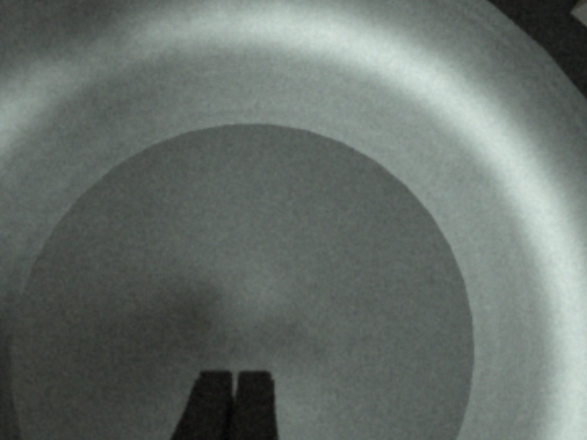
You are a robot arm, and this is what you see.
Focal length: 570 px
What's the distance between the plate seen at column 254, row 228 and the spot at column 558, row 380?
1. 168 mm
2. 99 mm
2
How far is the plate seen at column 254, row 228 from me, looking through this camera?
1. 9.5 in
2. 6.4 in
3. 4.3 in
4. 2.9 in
2
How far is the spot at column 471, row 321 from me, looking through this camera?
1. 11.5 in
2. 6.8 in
2
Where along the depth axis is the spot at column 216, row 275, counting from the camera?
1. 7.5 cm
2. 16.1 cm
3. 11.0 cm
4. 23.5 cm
2
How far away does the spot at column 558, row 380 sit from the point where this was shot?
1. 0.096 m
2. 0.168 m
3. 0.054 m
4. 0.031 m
2
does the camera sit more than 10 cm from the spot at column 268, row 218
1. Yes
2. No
1
